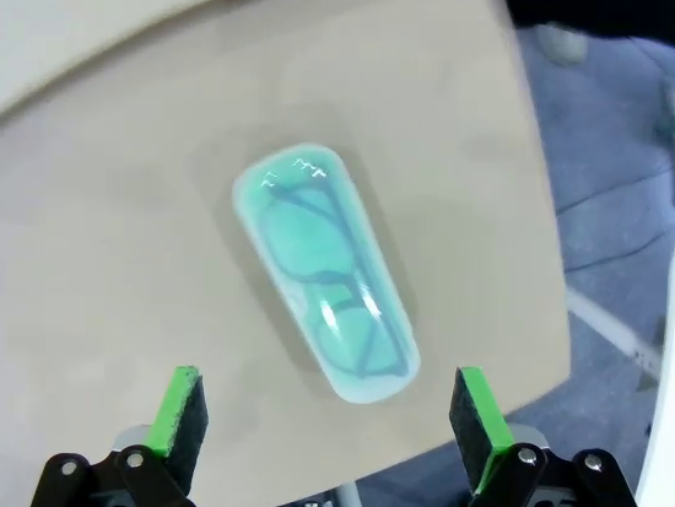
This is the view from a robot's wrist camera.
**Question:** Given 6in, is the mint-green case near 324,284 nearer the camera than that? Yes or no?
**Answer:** no

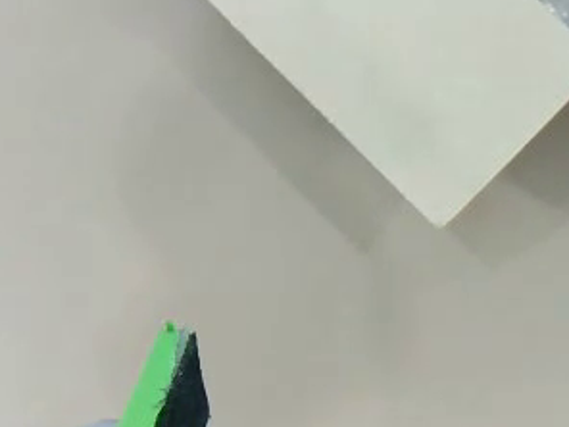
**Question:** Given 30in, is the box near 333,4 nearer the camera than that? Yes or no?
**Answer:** yes

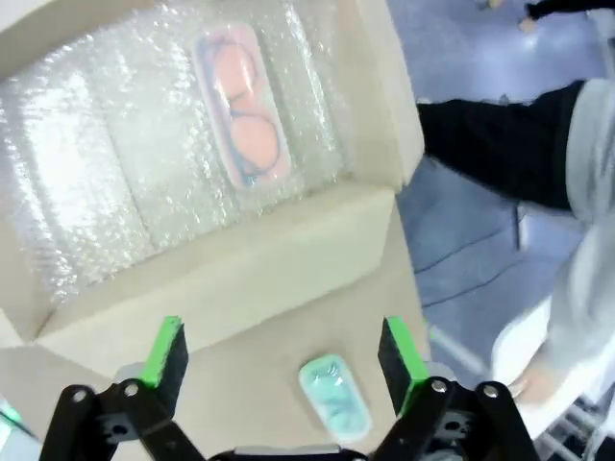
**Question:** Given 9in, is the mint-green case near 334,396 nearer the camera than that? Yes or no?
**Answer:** no

